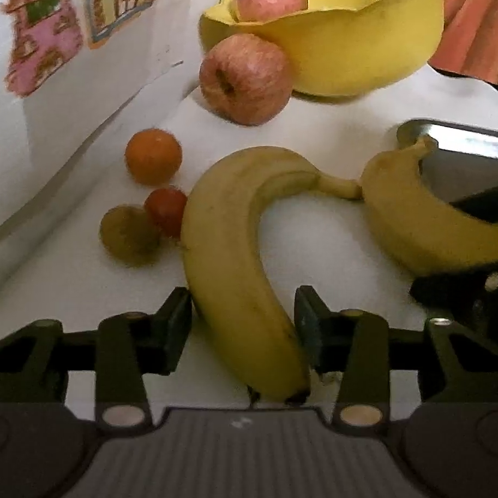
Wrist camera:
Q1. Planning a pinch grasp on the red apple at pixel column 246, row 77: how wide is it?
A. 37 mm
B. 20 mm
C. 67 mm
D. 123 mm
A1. C.

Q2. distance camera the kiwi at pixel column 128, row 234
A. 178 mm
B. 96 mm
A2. A.

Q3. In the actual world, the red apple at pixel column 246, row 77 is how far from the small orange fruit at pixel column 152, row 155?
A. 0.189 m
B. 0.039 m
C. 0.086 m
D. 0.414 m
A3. C.

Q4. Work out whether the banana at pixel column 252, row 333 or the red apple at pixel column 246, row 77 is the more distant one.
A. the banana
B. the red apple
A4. B.

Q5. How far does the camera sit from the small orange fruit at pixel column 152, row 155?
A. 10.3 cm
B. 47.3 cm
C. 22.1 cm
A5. C.

